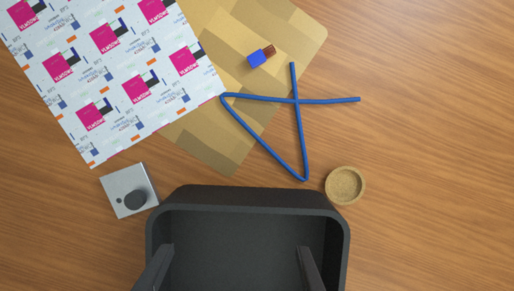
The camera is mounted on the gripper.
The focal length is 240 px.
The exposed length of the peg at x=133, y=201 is 0.5 inches.
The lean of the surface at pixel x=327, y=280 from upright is 0°.
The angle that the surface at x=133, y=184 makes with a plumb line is 90°.
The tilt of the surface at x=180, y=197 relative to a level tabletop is 90°.
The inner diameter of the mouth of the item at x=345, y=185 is 1.8 inches.
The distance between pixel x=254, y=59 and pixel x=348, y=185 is 8.2 inches.
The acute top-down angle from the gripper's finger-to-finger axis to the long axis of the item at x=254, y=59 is 31°.
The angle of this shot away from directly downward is 8°.
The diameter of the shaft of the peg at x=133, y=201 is 0.9 inches.
